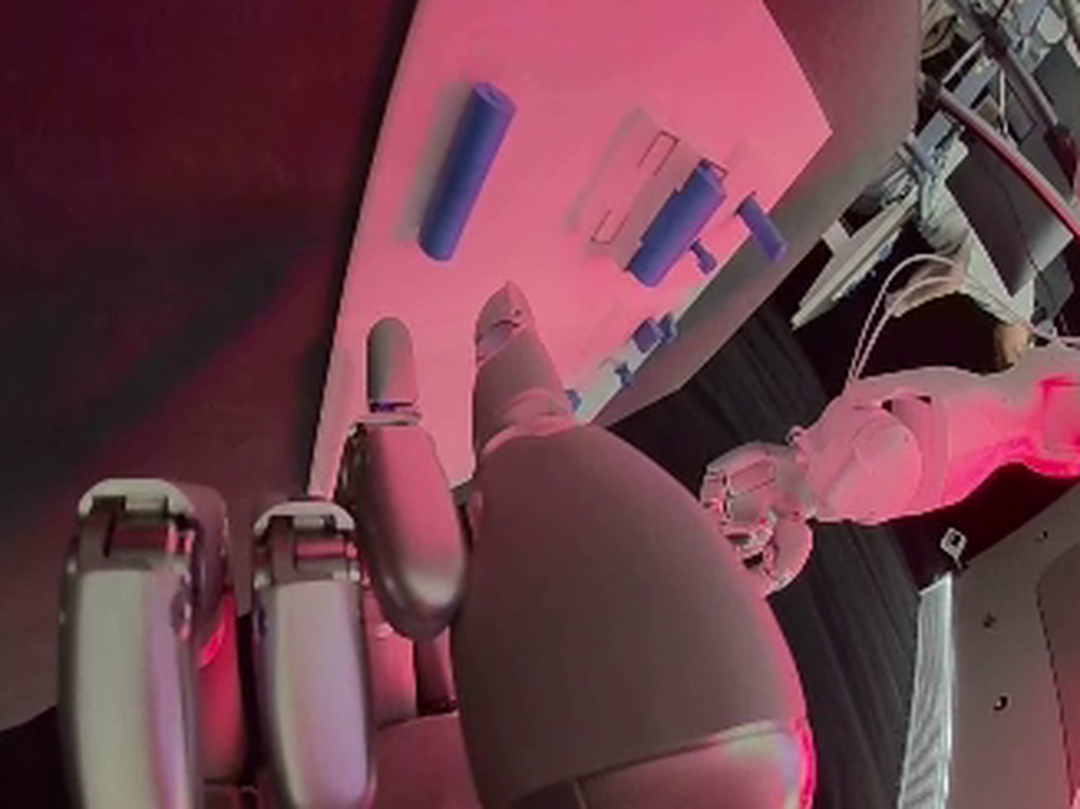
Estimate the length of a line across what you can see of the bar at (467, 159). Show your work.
Actual size ≈ 5.0 cm
Edges: (429, 257), (495, 91)
Apparent size = √((495 − 429)² + (257 − 91)²) = 179 px
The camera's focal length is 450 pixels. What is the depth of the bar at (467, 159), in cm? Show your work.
Distance = focal length × actual size ÷ apparent size = 450 × 5.0 ÷ 179 = 12.6 cm
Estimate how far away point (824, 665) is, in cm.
137.9
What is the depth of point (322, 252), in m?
0.14
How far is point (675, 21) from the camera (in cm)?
13.2
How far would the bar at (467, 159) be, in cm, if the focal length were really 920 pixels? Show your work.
Distance = focal length × actual size ÷ apparent size = 920 × 5.0 ÷ 179 = 25.7 cm
